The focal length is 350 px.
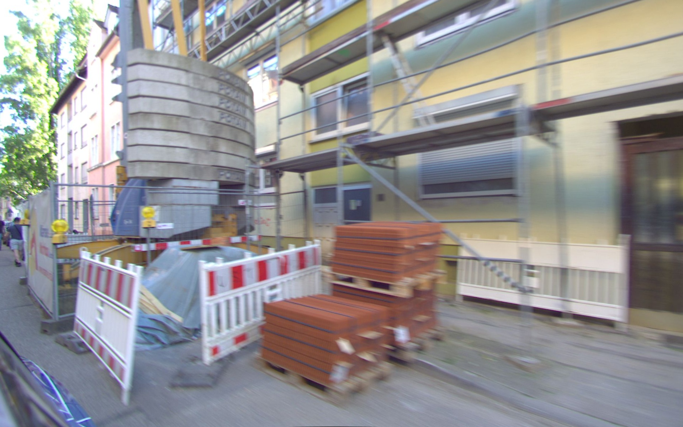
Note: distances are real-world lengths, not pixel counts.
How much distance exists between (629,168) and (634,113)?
2.14 ft

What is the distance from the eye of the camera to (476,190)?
5814 mm

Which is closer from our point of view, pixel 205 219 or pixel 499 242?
pixel 499 242

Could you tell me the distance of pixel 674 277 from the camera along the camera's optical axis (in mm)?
4292

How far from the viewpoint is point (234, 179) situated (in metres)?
7.37

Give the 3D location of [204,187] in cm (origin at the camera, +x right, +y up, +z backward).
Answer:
(-252, 46, -675)

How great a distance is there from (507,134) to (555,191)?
3.37 ft

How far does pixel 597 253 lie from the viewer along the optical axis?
15.0 ft

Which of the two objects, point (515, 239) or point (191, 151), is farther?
point (191, 151)

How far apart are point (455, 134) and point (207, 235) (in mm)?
4901

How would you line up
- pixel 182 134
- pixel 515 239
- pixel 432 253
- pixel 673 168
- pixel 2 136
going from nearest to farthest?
pixel 432 253 → pixel 673 168 → pixel 515 239 → pixel 182 134 → pixel 2 136

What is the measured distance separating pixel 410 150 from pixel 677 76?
359cm

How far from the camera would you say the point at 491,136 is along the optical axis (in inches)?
207

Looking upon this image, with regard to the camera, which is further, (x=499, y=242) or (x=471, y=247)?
(x=499, y=242)

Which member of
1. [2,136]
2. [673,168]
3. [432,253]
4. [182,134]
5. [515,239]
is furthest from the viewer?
[2,136]

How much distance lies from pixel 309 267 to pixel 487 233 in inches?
163

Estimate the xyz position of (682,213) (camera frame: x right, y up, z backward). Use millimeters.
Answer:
(4100, -14, -4205)

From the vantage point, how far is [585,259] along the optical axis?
466 cm

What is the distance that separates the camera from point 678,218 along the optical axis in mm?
4251

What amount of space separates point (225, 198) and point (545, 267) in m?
6.27

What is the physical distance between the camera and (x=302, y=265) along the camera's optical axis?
8129 mm

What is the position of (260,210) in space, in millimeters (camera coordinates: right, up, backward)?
(-1558, 39, -7261)

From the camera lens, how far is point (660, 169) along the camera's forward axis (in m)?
4.36
